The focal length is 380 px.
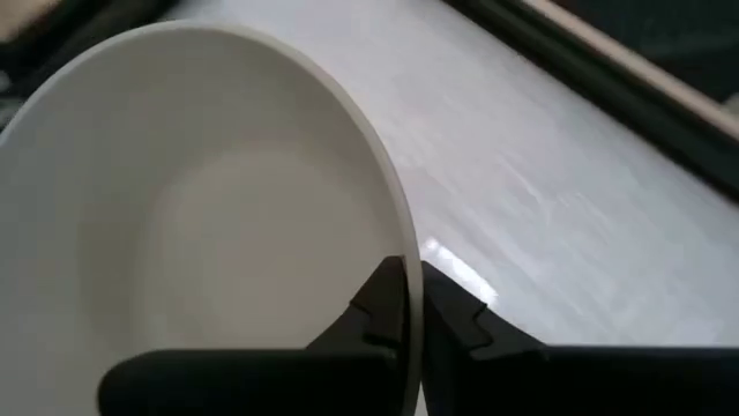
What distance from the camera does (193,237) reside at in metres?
0.149

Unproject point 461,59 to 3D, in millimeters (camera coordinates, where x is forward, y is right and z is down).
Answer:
(289, 70, -117)

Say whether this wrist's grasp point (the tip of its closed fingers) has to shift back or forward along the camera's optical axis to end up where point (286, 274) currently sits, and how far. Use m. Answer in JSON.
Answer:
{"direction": "forward", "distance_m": 0.031}

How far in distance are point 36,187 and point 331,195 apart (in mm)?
105

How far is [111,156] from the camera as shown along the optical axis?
0.139m

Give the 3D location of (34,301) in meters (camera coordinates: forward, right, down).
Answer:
(0.135, -0.123, 0.033)

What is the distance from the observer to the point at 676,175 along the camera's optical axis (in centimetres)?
23.9

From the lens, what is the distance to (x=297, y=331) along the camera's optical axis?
0.454ft

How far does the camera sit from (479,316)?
69mm

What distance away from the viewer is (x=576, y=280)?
0.230 metres

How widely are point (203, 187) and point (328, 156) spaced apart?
0.055 meters

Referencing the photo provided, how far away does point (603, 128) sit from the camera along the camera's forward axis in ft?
0.838

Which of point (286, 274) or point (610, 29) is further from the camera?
point (610, 29)

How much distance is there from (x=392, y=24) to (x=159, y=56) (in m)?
0.233

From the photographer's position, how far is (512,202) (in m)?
0.250

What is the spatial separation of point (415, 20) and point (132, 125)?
24.6cm

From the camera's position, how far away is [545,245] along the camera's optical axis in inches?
9.39

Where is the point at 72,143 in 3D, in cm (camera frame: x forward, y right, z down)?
(13.1, -10.7, -2.3)

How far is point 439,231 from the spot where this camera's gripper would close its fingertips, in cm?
14.7

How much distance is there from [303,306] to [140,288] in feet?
0.233

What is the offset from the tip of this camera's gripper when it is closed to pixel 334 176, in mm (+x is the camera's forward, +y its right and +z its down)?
(23, -24, -30)

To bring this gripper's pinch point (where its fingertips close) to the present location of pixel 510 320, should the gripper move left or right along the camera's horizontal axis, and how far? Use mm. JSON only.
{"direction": "right", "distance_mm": 75}

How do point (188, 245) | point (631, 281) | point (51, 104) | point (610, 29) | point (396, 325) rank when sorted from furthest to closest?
point (610, 29), point (631, 281), point (188, 245), point (51, 104), point (396, 325)

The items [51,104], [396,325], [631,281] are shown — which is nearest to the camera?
[396,325]

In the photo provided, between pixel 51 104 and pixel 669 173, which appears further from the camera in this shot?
pixel 669 173

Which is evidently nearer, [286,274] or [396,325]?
[396,325]

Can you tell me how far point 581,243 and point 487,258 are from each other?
5.9 centimetres
